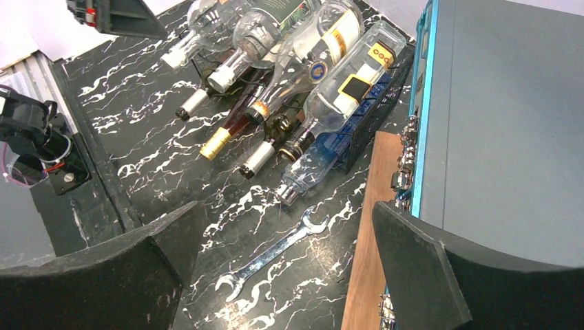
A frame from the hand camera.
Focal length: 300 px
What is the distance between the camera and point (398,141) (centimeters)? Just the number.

57.1

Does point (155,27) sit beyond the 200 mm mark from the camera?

Yes

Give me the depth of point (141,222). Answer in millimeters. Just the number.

552

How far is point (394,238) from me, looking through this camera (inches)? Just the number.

4.6

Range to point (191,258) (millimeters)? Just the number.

130

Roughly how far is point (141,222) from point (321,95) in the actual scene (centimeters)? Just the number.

40.3

